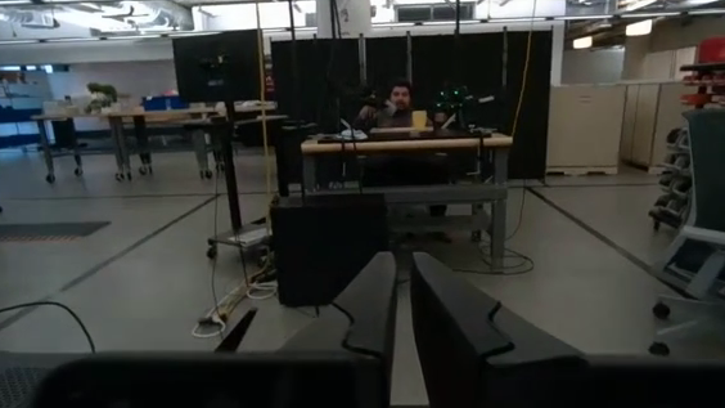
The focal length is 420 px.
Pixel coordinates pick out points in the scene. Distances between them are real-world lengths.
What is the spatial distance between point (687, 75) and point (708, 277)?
218.3 centimetres

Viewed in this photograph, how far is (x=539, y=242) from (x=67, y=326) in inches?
113.93

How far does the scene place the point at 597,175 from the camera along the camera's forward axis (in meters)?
4.713

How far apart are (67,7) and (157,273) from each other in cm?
448.0

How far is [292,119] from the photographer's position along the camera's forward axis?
3.097 m

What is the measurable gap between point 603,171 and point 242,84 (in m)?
4.117

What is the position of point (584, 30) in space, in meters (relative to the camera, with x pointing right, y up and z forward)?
(2.668, 2.085, 4.893)

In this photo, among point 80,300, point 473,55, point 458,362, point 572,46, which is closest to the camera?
point 458,362

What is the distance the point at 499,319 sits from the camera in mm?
68

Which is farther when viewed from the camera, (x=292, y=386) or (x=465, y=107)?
(x=465, y=107)

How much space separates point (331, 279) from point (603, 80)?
4546 millimetres

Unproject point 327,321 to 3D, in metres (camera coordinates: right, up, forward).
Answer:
(-0.006, -0.019, 0.068)

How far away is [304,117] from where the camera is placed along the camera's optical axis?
323.2 cm

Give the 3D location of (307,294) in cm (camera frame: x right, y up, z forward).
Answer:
(-30.0, -49.8, 231.0)

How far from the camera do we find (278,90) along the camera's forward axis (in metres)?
3.802

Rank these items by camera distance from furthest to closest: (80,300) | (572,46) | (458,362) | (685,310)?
1. (572,46)
2. (80,300)
3. (685,310)
4. (458,362)

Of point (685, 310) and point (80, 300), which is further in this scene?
point (80, 300)

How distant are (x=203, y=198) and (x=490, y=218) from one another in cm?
308.3

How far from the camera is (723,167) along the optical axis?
149.6 centimetres

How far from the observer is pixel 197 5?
5.225 meters

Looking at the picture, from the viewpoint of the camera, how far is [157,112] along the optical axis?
382.6 cm

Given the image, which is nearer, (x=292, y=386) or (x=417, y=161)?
(x=292, y=386)

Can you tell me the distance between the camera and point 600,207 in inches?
140.37
